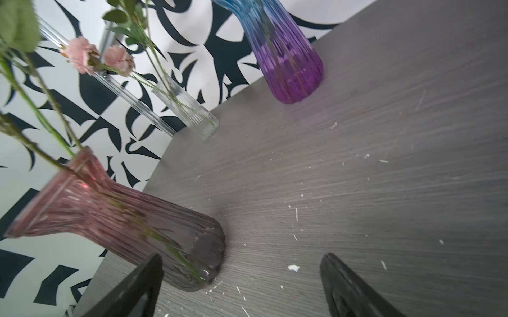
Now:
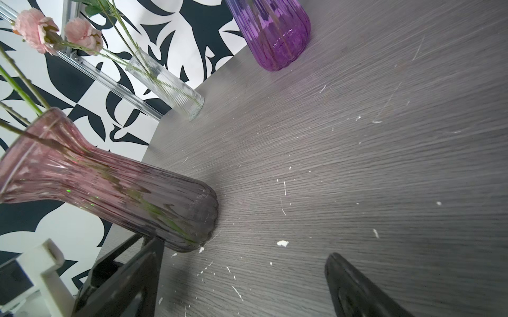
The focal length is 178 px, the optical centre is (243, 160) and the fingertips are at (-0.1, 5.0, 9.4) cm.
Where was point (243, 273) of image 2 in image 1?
[253, 294]
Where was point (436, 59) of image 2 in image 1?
[436, 111]
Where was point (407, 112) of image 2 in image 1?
[411, 155]
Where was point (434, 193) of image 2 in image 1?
[437, 232]
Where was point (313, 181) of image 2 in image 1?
[324, 210]
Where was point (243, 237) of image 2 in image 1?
[254, 259]
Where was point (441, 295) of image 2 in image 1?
out of view
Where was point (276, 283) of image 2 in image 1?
[286, 307]
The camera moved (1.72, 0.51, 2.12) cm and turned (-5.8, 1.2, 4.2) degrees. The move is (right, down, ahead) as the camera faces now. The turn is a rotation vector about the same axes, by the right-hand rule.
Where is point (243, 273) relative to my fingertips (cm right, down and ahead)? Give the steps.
In image 1: (253, 294)
Lens distortion: small
Corrected for the turn = (253, 294) rotated by (5.8, -1.2, -4.2) degrees = (257, 267)
Shift in x = 257 - 243 = 14 px
Pixels from centre = 257 - 243 = 14 px
Depth = (focal length * move right - pixels from centre * move ahead) / shift = (178 * 1.72 - 14 * 2.12) / 14 = (306.16 - 29.68) / 14 = 276.48 / 14 = 19.7 cm
Right of the camera ≈ 0.0 cm
Down from the camera ≈ 11.7 cm
Offset = (right, down, depth) - fingertips = (0.0, 11.7, 19.7) - (-0.1, 5.0, 9.4) = (0.1, 6.7, 10.3) cm
Between the fingers? no
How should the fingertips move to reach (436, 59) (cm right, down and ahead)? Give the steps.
In image 1: (436, 111)
Lens distortion: small, but non-square pixels can throw off triangulation
Depth ≈ 16.1 cm
Right of the camera ≈ 17.5 cm
Down from the camera ≈ -8.7 cm
Offset = (right, down, depth) - fingertips = (17.5, -8.7, 16.1) - (-0.1, 5.0, 9.4) = (17.6, -13.7, 6.7) cm
Between the fingers? no
